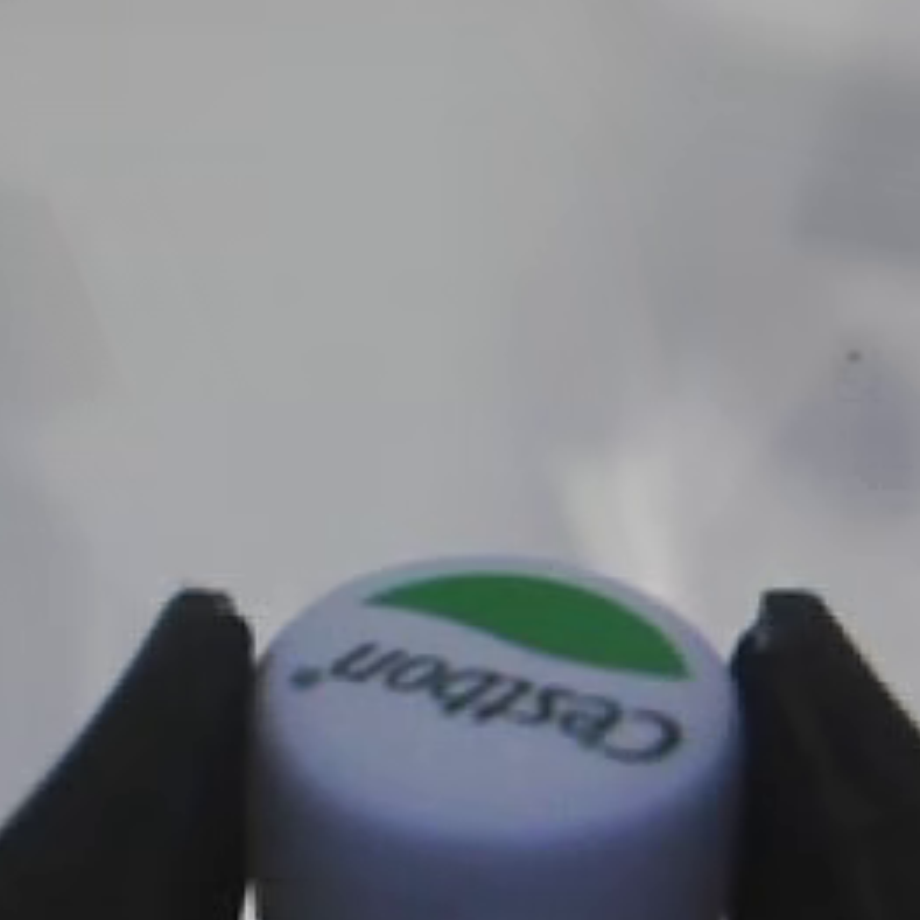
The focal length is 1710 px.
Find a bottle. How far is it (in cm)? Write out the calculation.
Position in the image: (498, 746)
Endpoints: (257, 874), (725, 874)
Apparent span = 725 - 257 = 468 px
True span ≈ 2.7 cm
Distance = focal length × true span / apparent span = 1710 × 2.7 / 468 = 9.9 cm
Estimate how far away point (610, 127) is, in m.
0.201
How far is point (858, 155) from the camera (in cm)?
20.1
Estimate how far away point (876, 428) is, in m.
0.201
